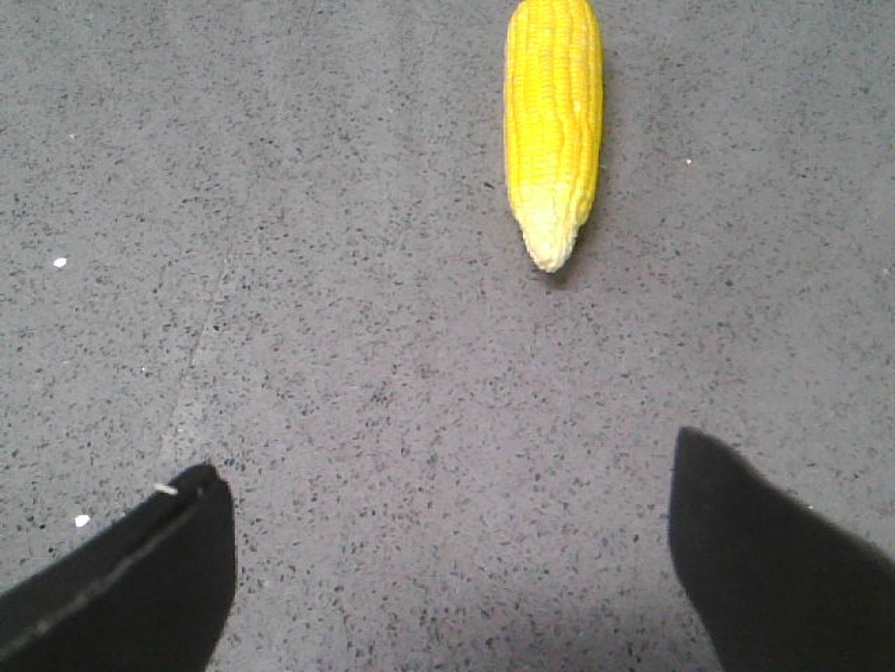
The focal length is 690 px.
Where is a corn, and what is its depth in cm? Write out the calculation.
Pixel: (554, 49)
Opposite edges: (505, 135), (600, 135)
Span in the image = 600 - 505 = 95 px
Real span ≈ 4.5 cm
Distance from the camera = focal length * real span / span in the image = 690 * 4.5 / 95 = 32.7 cm
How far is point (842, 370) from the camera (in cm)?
29.4
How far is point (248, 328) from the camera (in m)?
0.310
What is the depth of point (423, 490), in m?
0.266
